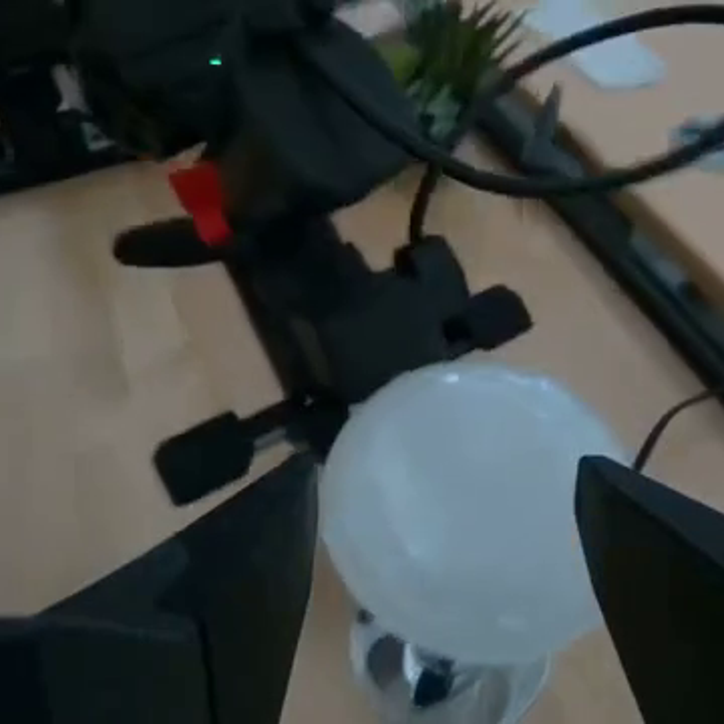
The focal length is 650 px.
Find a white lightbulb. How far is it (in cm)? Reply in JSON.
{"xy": [447, 481], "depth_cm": 20.4}
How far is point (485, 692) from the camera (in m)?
0.315
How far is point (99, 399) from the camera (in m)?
0.424
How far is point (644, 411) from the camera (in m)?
0.410
